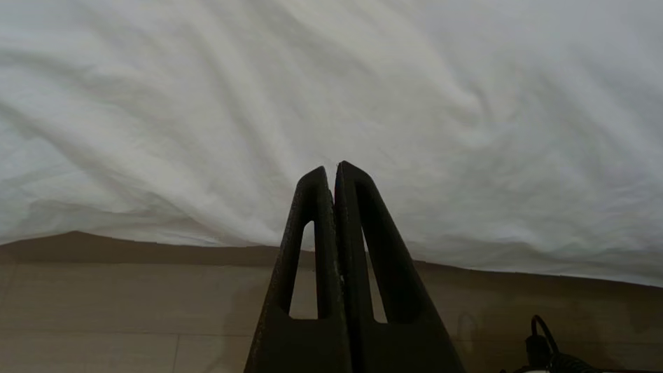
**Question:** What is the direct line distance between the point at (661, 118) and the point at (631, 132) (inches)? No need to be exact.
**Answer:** 1

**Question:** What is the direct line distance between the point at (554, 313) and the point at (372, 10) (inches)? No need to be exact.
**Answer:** 27

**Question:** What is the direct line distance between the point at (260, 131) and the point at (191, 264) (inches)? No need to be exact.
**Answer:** 22

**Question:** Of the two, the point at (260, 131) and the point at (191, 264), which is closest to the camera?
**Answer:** point at (260, 131)

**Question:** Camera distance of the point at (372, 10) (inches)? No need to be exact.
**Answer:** 13

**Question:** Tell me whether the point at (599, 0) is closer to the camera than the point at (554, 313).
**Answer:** Yes

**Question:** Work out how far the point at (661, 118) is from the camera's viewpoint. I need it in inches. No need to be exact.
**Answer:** 14

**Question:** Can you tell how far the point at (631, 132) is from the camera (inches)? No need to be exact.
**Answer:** 14

